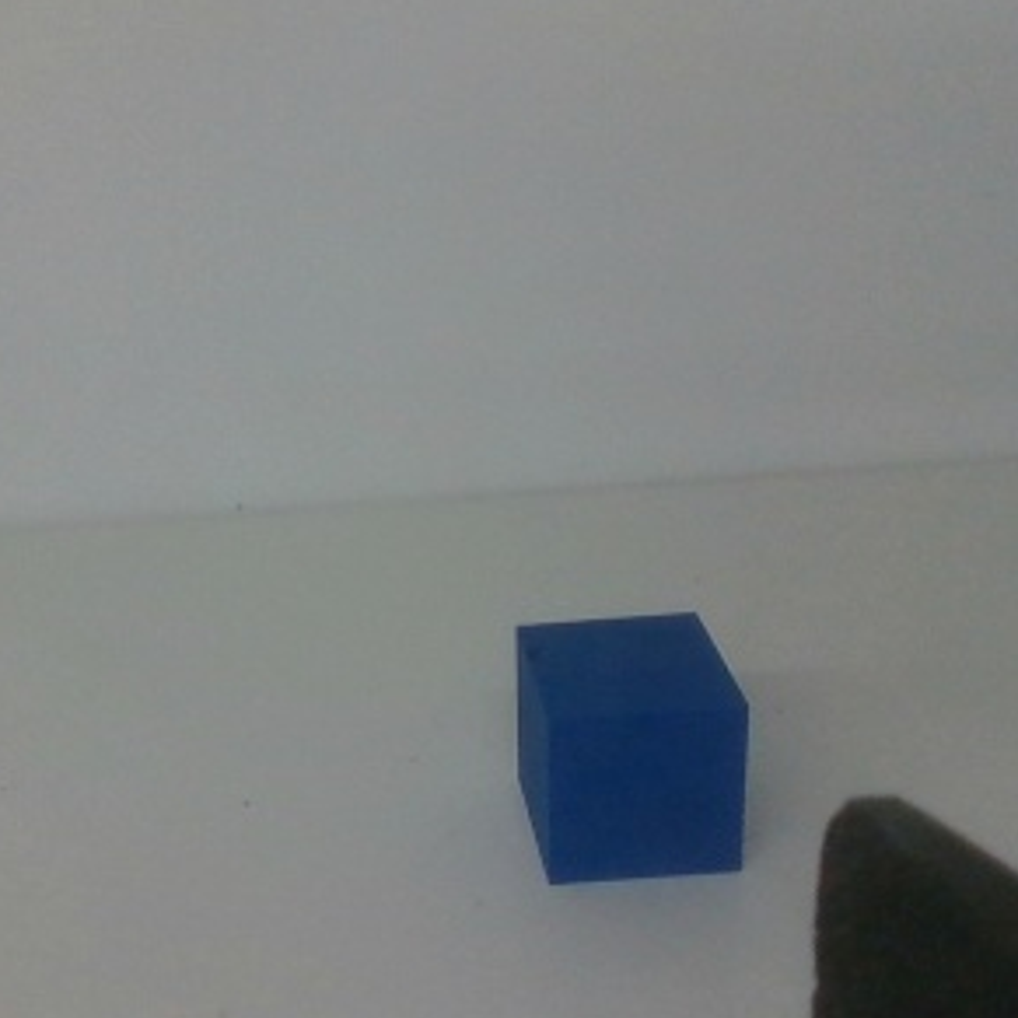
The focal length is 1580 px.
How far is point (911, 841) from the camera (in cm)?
10.6
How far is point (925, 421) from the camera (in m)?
0.645
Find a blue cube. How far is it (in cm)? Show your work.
Pixel: (634, 708)
Endpoints: (624, 621), (642, 876)
Size in pixels = √((642 - 624)² + (876 - 621)²) = 256 px
True size ≈ 7.0 cm
Depth = focal length · true size / size in pixels = 1580 · 7.0 / 256 = 43.2 cm
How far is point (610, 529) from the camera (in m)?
0.620
